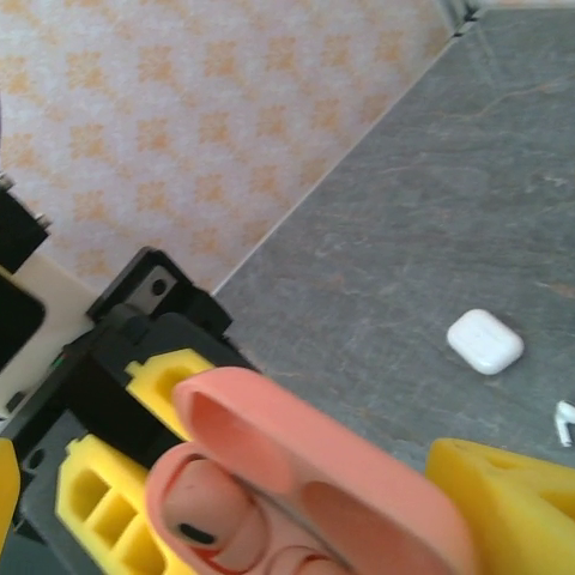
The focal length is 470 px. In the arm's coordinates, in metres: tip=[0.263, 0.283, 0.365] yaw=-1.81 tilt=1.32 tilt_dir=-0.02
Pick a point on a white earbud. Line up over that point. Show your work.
White earbud: pixel (574, 417)
Spot straight below the gripper: (221, 459)
Gap right in the picture ~ 0.056 m
Gap up in the picture ~ 0.129 m
Picture right, in the arm's axes = (cos(yaw), sin(yaw)) = (cos(-1.81), sin(-1.81)) = (-0.237, -0.972)
Picture up, in the arm's axes = (-sin(yaw), cos(yaw)) = (0.972, -0.237)
Move = gap right * picture right + gap up * picture up = 0.056 * (-0.237, -0.972) + 0.129 * (0.972, -0.237) = (0.112, -0.085) m
New position = tip + move = (0.263, 0.283) + (0.112, -0.085) = (0.375, 0.198) m
Distance to move = sqrt(0.112**2 + (-0.085)**2) = 0.141 m
Lined up before the move (within 0.02 m)? 0.141 >= 0.02, so no
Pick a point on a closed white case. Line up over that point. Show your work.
Closed white case: pixel (485, 340)
Spot straight below the gripper: (221, 459)
Gap right in the picture ~ 0.026 m
Gap up in the picture ~ 0.208 m
Picture right, in the arm's axes = (cos(yaw), sin(yaw)) = (cos(-1.81), sin(-1.81)) = (-0.237, -0.972)
Picture up, in the arm's axes = (-sin(yaw), cos(yaw)) = (0.972, -0.237)
Move = gap right * picture right + gap up * picture up = 0.026 * (-0.237, -0.972) + 0.208 * (0.972, -0.237) = (0.196, -0.075) m
New position = tip + move = (0.263, 0.283) + (0.196, -0.075) = (0.459, 0.208) m
Distance to move = sqrt(0.196**2 + (-0.075)**2) = 0.210 m
Lined up before the move (within 0.02 m)? 0.210 >= 0.02, so no
